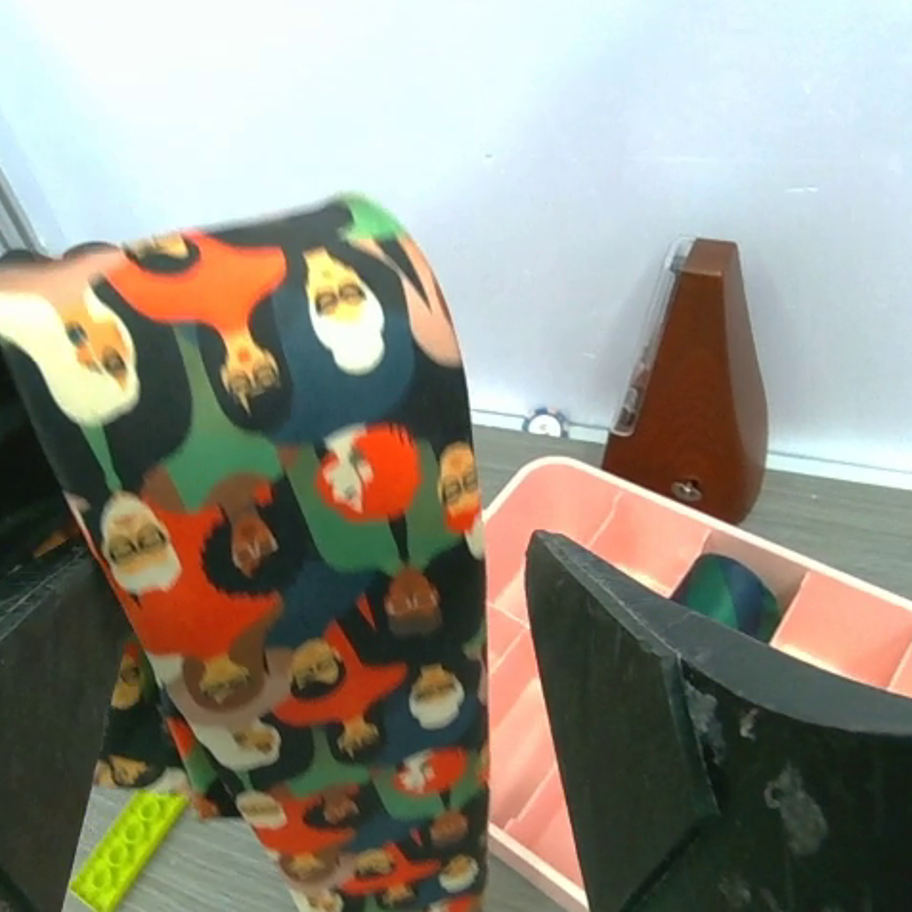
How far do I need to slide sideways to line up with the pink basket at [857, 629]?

Roughly 30.0 cm to the right.

